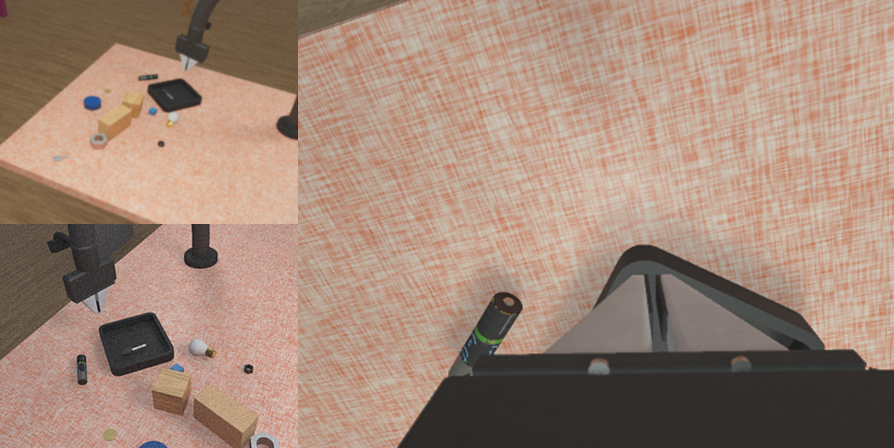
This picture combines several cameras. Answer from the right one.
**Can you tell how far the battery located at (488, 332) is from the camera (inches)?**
roughly 7.7 inches

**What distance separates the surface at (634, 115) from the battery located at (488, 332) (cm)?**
roughly 14.5 centimetres

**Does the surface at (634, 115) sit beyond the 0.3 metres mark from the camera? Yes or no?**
no

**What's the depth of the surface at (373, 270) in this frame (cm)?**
roughly 21.2 centimetres

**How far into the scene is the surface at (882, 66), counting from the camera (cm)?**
roughly 14.1 centimetres

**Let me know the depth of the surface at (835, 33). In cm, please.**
roughly 14.0 centimetres

